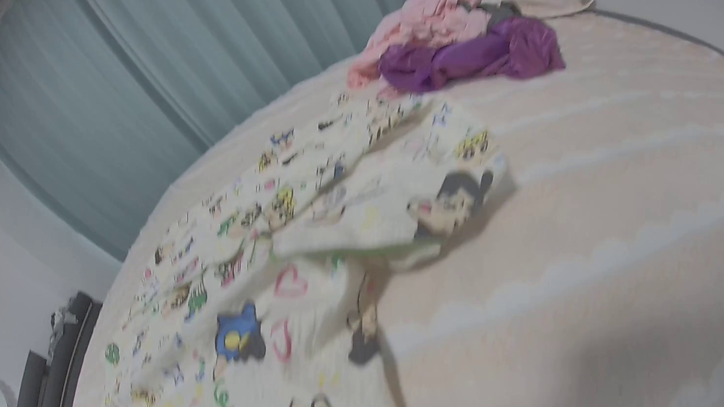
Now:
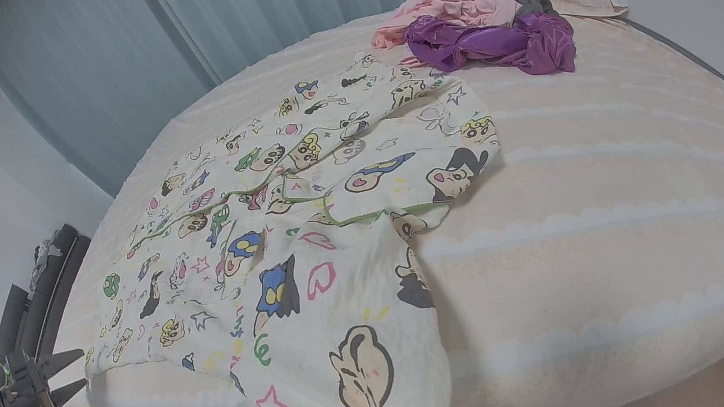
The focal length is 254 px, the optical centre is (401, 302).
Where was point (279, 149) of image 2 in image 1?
[256, 209]
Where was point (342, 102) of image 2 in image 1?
[320, 146]
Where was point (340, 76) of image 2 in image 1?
[317, 120]
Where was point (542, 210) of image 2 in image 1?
[583, 240]
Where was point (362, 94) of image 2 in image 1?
[339, 135]
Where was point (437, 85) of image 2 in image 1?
[418, 108]
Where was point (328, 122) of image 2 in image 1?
[304, 171]
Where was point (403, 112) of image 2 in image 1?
[383, 145]
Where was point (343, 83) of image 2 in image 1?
[320, 127]
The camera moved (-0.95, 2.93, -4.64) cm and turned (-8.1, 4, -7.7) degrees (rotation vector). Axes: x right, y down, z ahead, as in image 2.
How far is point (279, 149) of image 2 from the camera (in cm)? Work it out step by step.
In image 1: (256, 209)
Lens distortion: too large to triangulate
Depth ≈ 26.9 cm
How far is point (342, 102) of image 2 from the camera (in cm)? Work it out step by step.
In image 1: (320, 146)
Lens distortion: too large to triangulate
Depth ≈ 28.3 cm
